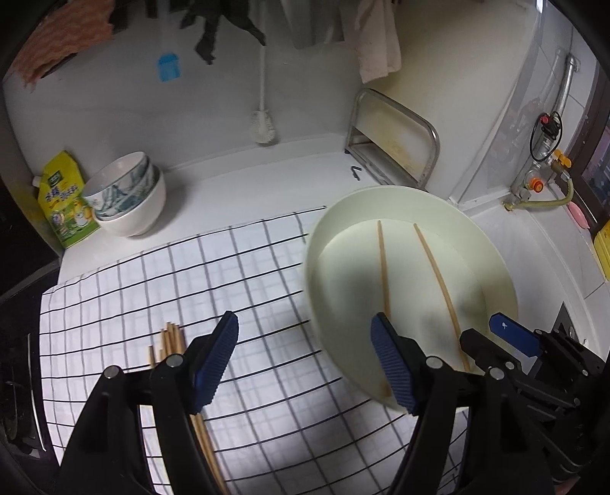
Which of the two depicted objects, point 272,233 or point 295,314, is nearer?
point 295,314

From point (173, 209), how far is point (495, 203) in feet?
2.33

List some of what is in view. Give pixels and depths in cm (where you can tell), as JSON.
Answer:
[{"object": "hanging brush", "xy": [262, 125], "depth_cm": 37.2}, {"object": "cream plate", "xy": [477, 236], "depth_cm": 28.0}, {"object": "metal rack", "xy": [393, 136], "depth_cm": 35.8}, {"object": "yellow-green pouch", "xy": [62, 201]}, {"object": "checked cloth", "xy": [152, 282], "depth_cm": 27.3}, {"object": "hose", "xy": [548, 204]}]

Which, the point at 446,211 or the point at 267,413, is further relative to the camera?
the point at 446,211

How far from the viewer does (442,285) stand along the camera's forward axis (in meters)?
0.28

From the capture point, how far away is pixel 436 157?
0.29m

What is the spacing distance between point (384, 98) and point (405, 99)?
0.04m

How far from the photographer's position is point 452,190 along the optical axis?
11.65 inches

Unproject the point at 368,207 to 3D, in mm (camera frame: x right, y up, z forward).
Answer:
(89, 56, 317)

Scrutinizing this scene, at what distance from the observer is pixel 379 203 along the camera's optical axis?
31.7cm

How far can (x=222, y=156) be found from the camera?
1.308ft

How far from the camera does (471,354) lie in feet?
0.40

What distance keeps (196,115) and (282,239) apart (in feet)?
0.85

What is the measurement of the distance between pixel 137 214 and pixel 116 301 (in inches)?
5.08

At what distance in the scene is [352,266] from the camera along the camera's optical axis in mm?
290

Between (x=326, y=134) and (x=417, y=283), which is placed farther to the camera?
(x=326, y=134)

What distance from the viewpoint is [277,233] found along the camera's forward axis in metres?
0.32

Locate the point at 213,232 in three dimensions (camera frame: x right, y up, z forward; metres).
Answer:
(-0.126, 0.021, 0.305)
